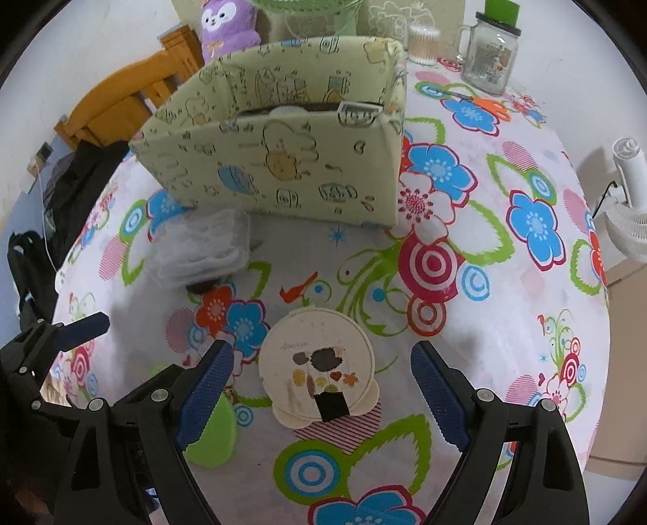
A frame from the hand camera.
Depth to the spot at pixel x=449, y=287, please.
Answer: 16.3 centimetres.
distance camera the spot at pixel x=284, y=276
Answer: 18.2 centimetres.
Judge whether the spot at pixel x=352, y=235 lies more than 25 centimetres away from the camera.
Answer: No.
